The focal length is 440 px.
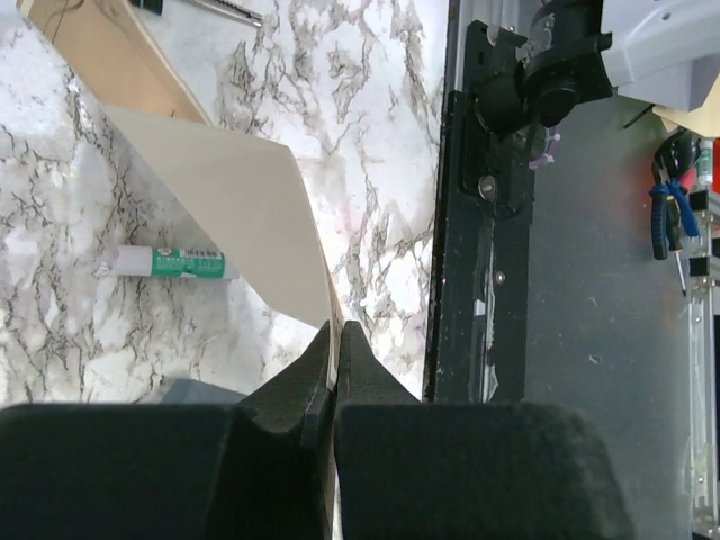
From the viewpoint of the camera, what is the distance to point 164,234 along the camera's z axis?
31.2cm

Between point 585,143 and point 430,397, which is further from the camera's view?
point 585,143

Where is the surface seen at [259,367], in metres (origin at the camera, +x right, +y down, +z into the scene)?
(-0.081, 0.071, 0.339)

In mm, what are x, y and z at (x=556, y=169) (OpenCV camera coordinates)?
(239, -132, 545)

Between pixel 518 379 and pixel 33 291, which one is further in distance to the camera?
pixel 518 379

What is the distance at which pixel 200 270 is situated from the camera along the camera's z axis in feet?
1.000

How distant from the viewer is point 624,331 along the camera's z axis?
0.596 m

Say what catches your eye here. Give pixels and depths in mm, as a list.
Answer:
- green label (174, 264): 296 mm

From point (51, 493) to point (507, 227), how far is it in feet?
1.643

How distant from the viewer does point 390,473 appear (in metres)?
0.031

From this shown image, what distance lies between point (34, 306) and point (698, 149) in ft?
2.894

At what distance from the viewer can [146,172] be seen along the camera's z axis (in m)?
0.310

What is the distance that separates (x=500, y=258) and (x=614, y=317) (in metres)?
0.228

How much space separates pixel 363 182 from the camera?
15.86 inches

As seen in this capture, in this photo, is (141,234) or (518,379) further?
(518,379)

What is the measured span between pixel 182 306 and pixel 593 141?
559 mm

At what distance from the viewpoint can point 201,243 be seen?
1.068ft

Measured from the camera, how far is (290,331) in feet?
1.165
